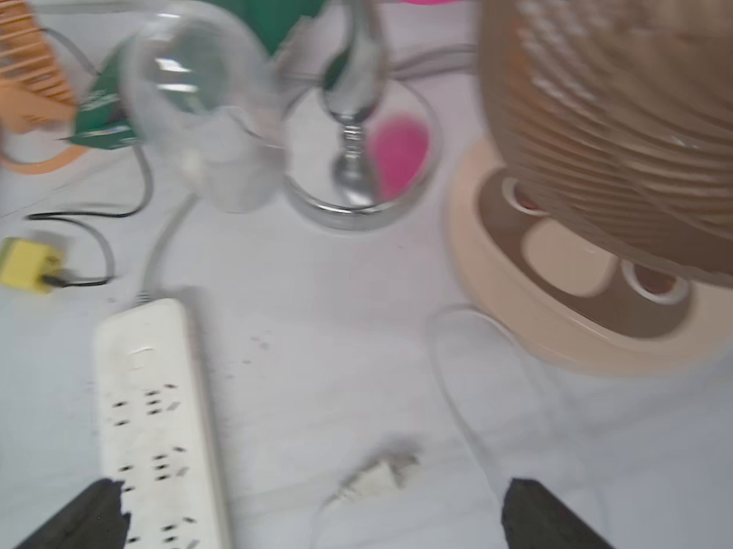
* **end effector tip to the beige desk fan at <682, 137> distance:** 16.9 cm.
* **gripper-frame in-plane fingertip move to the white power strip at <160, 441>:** Left 11.8 cm and down 14.0 cm.
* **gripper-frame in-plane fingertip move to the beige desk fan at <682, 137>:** Right 12.9 cm and up 6.6 cm.
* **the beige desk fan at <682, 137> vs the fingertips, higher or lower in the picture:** Higher.
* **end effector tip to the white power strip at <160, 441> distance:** 23.1 cm.
